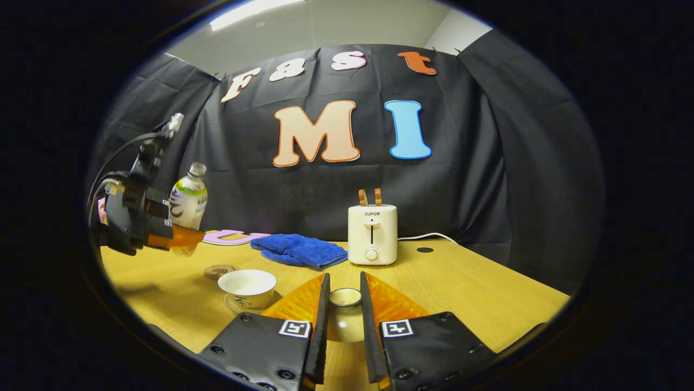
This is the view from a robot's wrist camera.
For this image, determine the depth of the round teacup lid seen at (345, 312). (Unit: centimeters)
9.4 centimeters.
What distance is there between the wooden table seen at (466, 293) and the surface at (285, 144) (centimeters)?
84.4 centimeters.
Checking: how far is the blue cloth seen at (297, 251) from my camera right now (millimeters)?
448 millimeters.
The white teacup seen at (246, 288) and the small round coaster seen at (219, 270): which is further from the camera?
The small round coaster.
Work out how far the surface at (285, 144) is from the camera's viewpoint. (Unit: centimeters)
70.9 centimeters.
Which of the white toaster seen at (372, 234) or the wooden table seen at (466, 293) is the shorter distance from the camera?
The wooden table.
